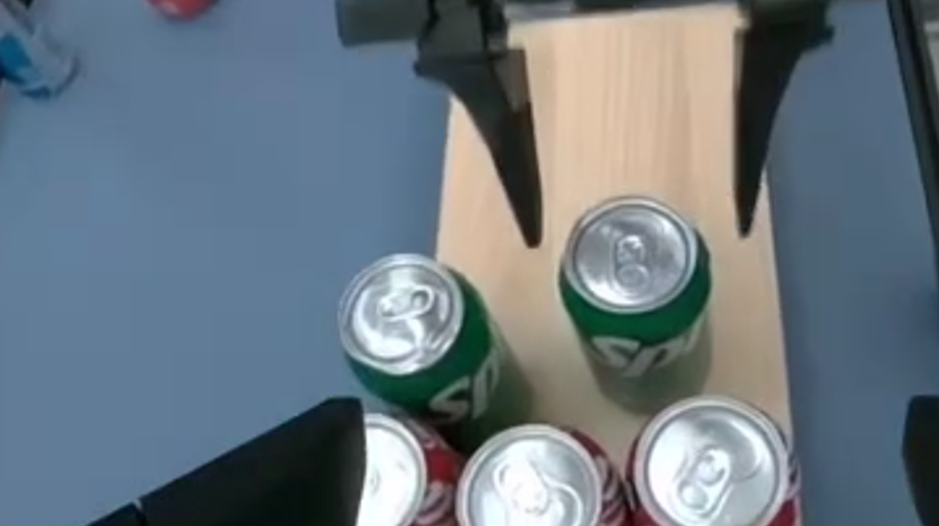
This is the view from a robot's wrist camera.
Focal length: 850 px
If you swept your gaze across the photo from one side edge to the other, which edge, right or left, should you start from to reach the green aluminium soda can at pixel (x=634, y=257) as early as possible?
Right
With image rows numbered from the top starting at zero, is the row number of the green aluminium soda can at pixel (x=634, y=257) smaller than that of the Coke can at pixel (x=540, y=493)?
Yes
